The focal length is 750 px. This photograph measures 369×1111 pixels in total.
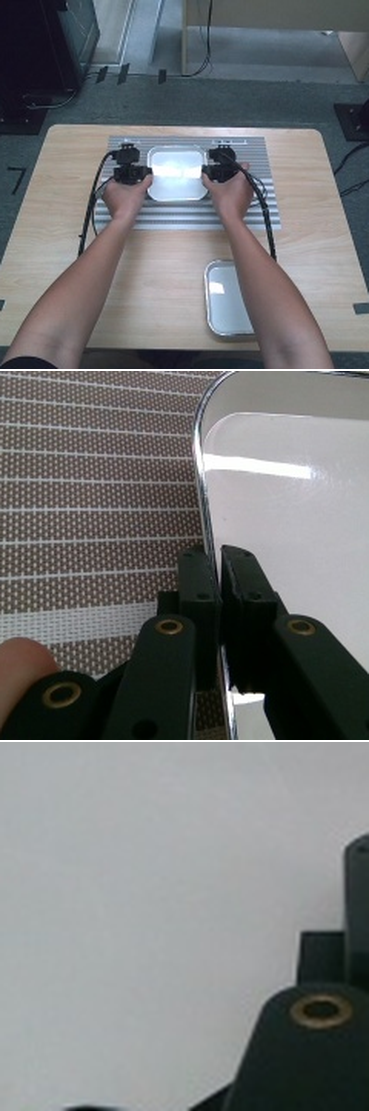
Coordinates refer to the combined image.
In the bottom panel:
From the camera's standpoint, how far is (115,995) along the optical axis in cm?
12.7

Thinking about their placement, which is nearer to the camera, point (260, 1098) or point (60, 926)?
point (260, 1098)

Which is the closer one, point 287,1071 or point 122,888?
point 287,1071

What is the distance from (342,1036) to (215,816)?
6.6cm

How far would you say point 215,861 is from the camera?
0.405ft

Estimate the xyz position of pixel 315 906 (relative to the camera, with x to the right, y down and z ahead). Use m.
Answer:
(0.020, -0.003, 0.113)

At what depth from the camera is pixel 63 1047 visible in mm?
129

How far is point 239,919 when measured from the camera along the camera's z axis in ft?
0.390

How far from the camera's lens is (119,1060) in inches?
4.88

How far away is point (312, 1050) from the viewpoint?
0.064 m

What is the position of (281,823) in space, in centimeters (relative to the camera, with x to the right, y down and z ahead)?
(1.5, -1.6, 11.9)

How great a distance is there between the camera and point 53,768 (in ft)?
0.472

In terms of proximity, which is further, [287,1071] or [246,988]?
[246,988]

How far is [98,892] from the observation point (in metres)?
0.132

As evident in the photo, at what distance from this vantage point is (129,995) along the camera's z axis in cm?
12.6

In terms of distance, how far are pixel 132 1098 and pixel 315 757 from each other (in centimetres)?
6.0

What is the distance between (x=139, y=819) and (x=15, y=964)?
32 mm

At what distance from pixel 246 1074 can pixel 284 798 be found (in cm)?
6.7

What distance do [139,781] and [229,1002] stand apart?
0.043m

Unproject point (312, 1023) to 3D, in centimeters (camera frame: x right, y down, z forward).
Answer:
(1.2, 0.9, 6.8)
